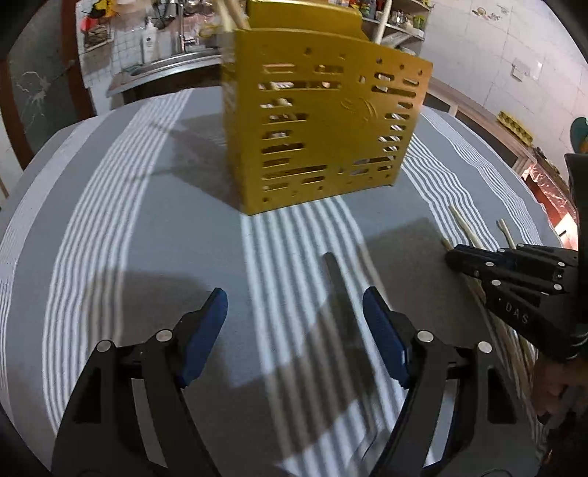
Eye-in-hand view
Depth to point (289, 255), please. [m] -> 0.150 metres
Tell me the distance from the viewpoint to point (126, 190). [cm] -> 17.0 centimetres
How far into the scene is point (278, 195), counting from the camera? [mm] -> 165 millimetres
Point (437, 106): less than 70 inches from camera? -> Yes
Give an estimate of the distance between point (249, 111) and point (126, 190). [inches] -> 5.9 inches
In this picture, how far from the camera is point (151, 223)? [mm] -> 152 millimetres
